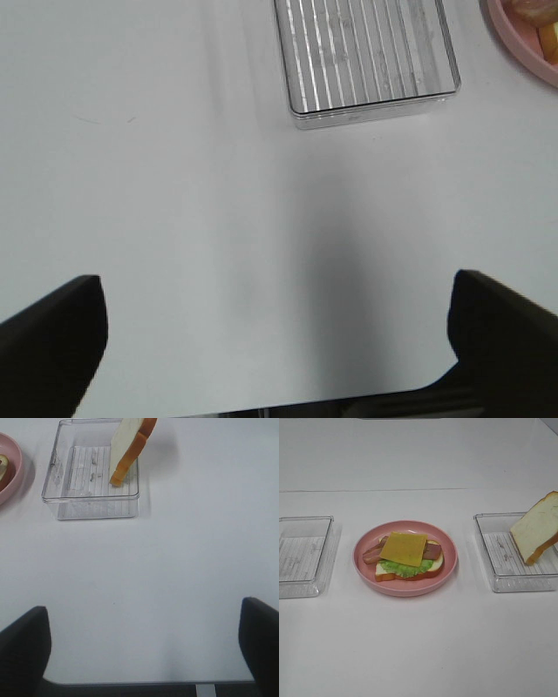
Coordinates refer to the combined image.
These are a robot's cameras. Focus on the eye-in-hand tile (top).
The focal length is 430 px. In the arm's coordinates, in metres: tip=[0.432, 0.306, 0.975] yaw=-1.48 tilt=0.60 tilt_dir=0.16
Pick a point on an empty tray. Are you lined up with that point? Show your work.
Empty tray: at (367, 61)
Going straight down, the gripper lands at: (284, 295)
Offset right in the image ≈ 0.075 m
Offset up in the image ≈ 0.211 m
Image right, in the arm's axes = (cos(yaw), sin(yaw)) = (cos(-1.48), sin(-1.48)) = (0.091, -0.996)
Image up, in the arm's axes = (-sin(yaw), cos(yaw)) = (0.996, 0.091)
Move = offset right · image right + offset up · image up = 0.075 · (0.091, -0.996) + 0.211 · (0.996, 0.091) = (0.217, -0.055) m
Goal = tip + move = (0.432, 0.306) + (0.217, -0.055) = (0.649, 0.251) m
Distance to move = √(0.217² + (-0.055)²) = 0.224 m
Lined up (within 0.02 m)? 0.224 ≥ 0.02, so no
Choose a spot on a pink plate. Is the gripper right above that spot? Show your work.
Pink plate: at (523, 35)
Going straight down, the gripper lands at: (284, 295)
Offset right in the image ≈ 0.213 m
Offset up in the image ≈ 0.229 m
Image right, in the arm's axes = (cos(yaw), sin(yaw)) = (cos(-1.48), sin(-1.48)) = (0.091, -0.996)
Image up, in the arm's axes = (-sin(yaw), cos(yaw)) = (0.996, 0.091)
Move = offset right · image right + offset up · image up = 0.213 · (0.091, -0.996) + 0.229 · (0.996, 0.091) = (0.247, -0.191) m
Goal = tip + move = (0.432, 0.306) + (0.247, -0.191) = (0.679, 0.115) m
Distance to move = √(0.247² + (-0.191)²) = 0.312 m
Lined up (within 0.02 m)? 0.312 ≥ 0.02, so no
